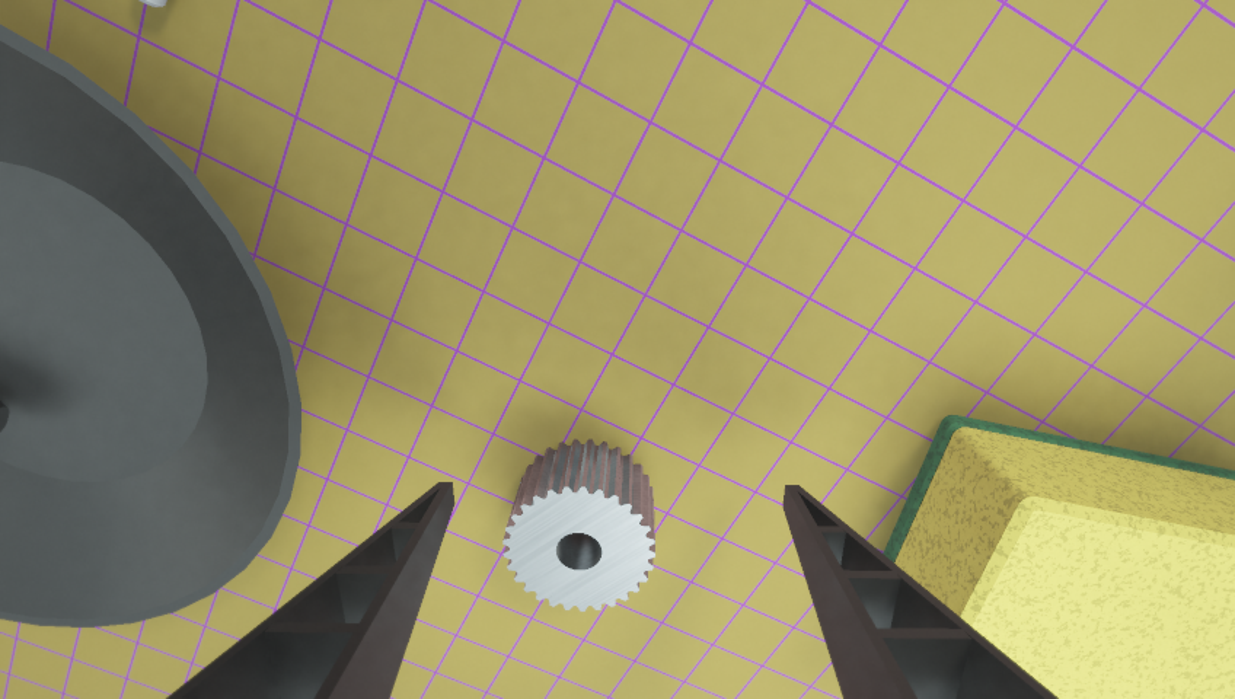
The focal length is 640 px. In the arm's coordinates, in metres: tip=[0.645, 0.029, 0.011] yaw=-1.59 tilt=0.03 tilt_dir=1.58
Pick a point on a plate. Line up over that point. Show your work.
Plate: at (125, 366)
Going straight down, the gripper lands at: (621, 445)
Gap right in the image ≈ -0.132 m
Gap up in the image ≈ 0.022 m
Image right, in the arm's axes = (cos(yaw), sin(yaw)) = (cos(-1.59), sin(-1.59)) = (-0.019, -1.000)
Image up, in the arm's axes = (-sin(yaw), cos(yaw)) = (1.000, -0.019)
Move = gap right × image right + gap up × image up = -0.132 × (-0.019, -1.000) + 0.022 × (1.000, -0.019) = (0.025, 0.132) m
Target = tip + move = (0.645, 0.029) + (0.025, 0.132) = (0.670, 0.161) m
Distance to move = √(0.025² + 0.132²) = 0.134 m
Lined up already (within 0.02 m)? 0.134 ≥ 0.02, so no
